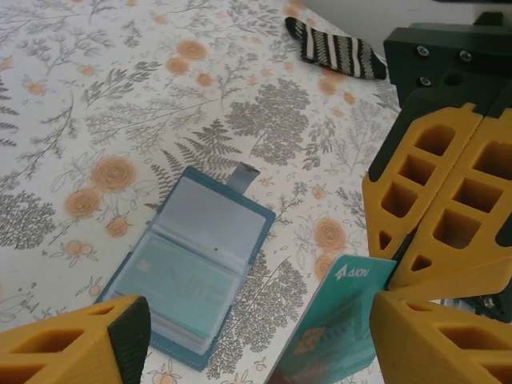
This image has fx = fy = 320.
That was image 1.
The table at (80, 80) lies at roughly 352 millimetres from the camera.
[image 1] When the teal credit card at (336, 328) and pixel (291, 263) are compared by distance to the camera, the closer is the teal credit card at (336, 328).
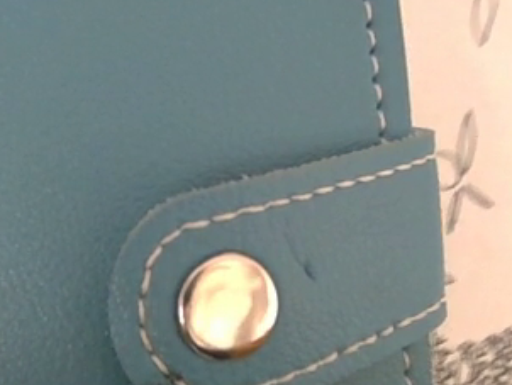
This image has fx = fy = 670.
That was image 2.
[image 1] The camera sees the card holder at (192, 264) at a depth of 283 millimetres.
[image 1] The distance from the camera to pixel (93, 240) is 278 millimetres.
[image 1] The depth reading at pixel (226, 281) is 286 millimetres.
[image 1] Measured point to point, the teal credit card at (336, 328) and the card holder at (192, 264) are 204 millimetres apart.
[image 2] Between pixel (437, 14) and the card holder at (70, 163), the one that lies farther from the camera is pixel (437, 14).
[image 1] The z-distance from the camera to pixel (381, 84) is 520 millimetres.
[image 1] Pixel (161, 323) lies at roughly 254 millimetres from the camera.
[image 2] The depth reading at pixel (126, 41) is 60 millimetres.
